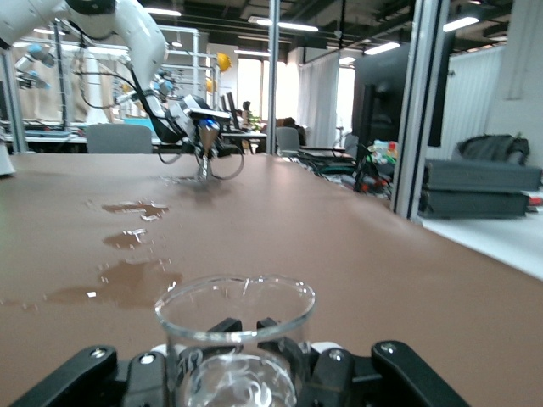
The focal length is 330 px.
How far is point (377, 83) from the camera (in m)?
1.191
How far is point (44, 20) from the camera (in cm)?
88.4
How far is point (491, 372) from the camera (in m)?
0.263
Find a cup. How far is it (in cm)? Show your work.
Pixel: (238, 347)
Edge pixels: (167, 341), (305, 341)
Span in pixels = 305 − 167 = 138 px
Real span ≈ 4.6 cm
Depth = focal length × real span / span in pixels = 330 × 4.6 / 138 = 11.0 cm
